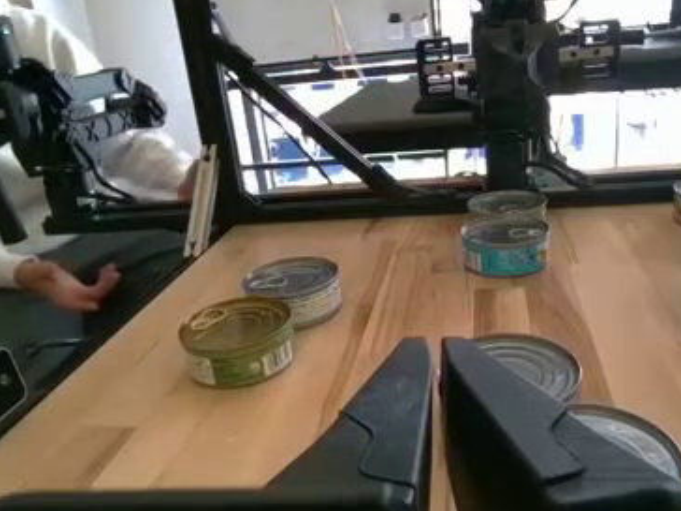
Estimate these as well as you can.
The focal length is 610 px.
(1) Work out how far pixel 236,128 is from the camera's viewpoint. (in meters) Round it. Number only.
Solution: 0.81
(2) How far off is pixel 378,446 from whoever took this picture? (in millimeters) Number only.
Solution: 66
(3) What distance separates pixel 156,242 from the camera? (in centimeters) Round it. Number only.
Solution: 88
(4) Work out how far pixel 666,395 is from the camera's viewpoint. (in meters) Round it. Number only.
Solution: 0.37
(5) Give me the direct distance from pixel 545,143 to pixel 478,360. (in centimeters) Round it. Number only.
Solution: 67
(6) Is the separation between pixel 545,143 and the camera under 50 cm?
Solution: No.
